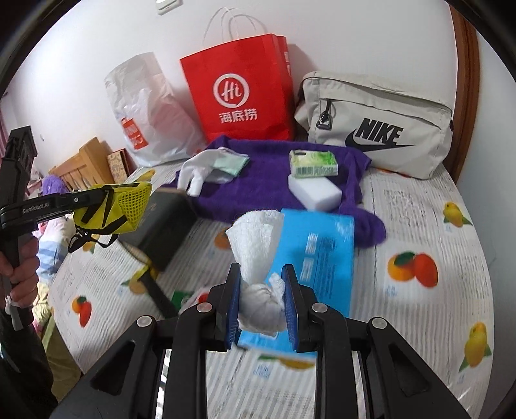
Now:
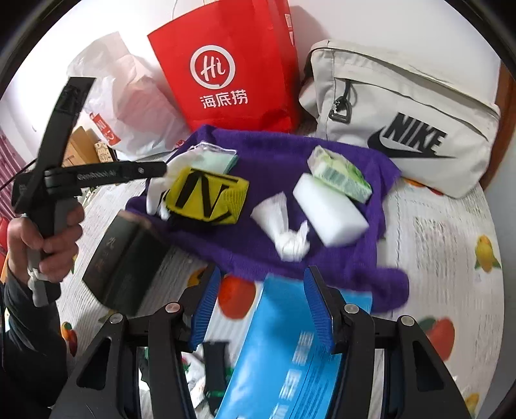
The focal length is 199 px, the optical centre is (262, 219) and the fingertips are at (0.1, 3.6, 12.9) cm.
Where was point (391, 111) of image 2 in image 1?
[359, 118]
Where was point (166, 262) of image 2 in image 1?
[195, 229]
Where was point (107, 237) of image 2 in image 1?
[149, 202]
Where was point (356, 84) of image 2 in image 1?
[334, 102]
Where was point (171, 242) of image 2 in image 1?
[199, 212]
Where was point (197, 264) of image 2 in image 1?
[221, 227]
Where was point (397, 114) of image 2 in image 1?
[364, 119]
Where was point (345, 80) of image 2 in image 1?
[326, 99]
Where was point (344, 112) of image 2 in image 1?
[327, 122]
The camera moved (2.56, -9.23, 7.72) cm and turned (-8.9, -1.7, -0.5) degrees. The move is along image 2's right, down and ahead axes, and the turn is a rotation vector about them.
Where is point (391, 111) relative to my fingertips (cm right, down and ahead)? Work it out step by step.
Match in image 1: (359, 118)
Lens distortion: large, but it has little effect on this depth
Corrected for the turn = (359, 118) rotated by (8.9, 1.7, 0.5) degrees = (378, 74)
Parallax in y = 74 - 111 = -37 px
Pixels from centre = 74 - 219 = -145 px
Depth = (focal length × move down - pixels from centre × move ahead) / parallax = (199 × (-9.23) - (-145) × 7.72) / (-37) = (-1836.77 - (-1119.4)) / (-37) = -717.37 / (-37) = 19.4 cm
Right of the camera ≈ 17.0 cm
Down from the camera ≈ -14.2 cm
From the fingertips = (right, down, depth) - fingertips = (17.0, -14.2, 19.4) - (0.1, 3.6, 12.9) = (16.9, -17.8, 6.5) cm
Would closing now pinch that exact spot? no
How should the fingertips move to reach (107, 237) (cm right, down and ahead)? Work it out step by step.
Match in image 1: (149, 202)
Lens distortion: too large to triangulate
Depth ≈ 20.4 cm
Right of the camera ≈ -20.5 cm
Down from the camera ≈ 2.4 cm
From the fingertips = (right, down, depth) - fingertips = (-20.5, 2.4, 20.4) - (0.1, 3.6, 12.9) = (-20.6, -1.2, 7.5) cm
Would closing now pinch that exact spot? no
